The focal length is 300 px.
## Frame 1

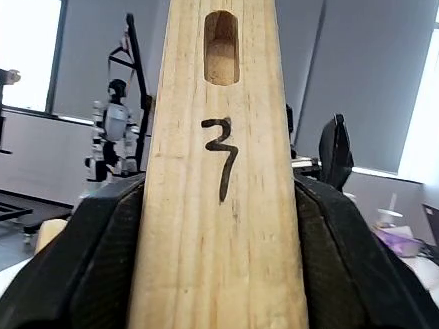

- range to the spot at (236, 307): 0.066 metres
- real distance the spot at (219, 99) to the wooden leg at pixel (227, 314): 0.055 metres
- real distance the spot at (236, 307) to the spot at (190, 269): 0.013 metres
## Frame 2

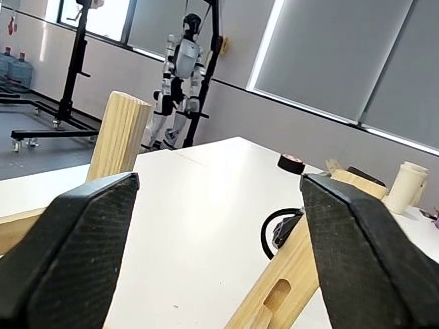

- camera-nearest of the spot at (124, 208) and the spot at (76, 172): the spot at (124, 208)
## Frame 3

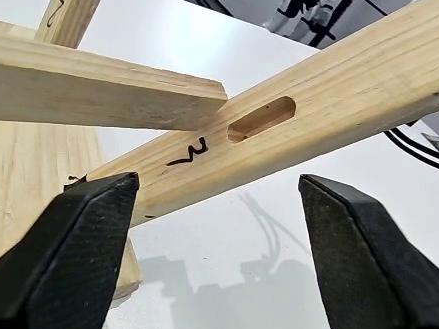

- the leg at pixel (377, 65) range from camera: 0.089 metres
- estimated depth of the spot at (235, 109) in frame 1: 0.085 metres
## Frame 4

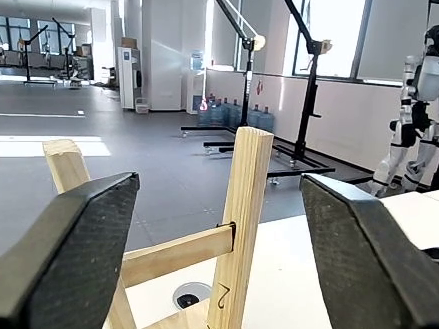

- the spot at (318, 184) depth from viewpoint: 0.096 metres
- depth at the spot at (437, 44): 1.795 metres
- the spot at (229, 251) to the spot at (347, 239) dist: 0.224 metres
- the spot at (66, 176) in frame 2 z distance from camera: 0.563 metres
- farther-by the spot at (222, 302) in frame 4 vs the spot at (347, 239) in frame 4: 0.230 metres
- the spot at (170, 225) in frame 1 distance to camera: 0.073 metres
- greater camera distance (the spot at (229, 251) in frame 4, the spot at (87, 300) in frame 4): the spot at (229, 251) in frame 4
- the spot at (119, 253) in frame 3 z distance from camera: 0.089 metres
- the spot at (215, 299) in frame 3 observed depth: 0.222 metres
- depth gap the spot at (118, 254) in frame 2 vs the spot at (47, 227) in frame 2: 0.025 metres
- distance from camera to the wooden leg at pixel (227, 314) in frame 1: 0.065 metres
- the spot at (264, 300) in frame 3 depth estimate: 0.243 metres
